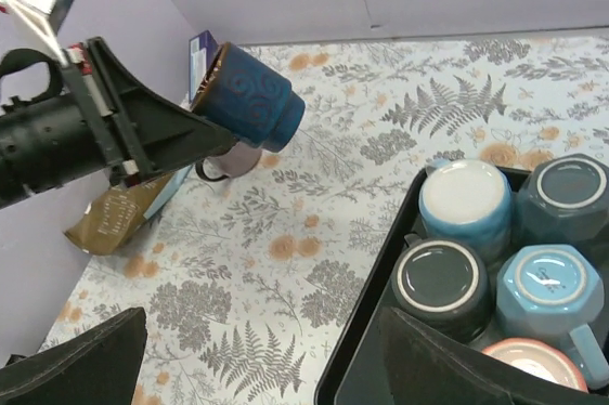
**which direction in depth does the pink mug at (242, 157) travel to get to the pale blue mug at (466, 192): farther from the camera or closer to it?**
Closer.

**If the robot picked up the dark blue mug at (242, 96), which way would it have to carry it in the image to reach the pale blue mug at (466, 192), down or up?**
Down.

**Is the dark blue mug at (242, 96) narrow enough relative to a 2.6 centimetres gripper opening?**
No.

**From the camera's view, to reach the tray at (353, 400), which way must the pink mug at (242, 157) travel horizontally?**
Right.

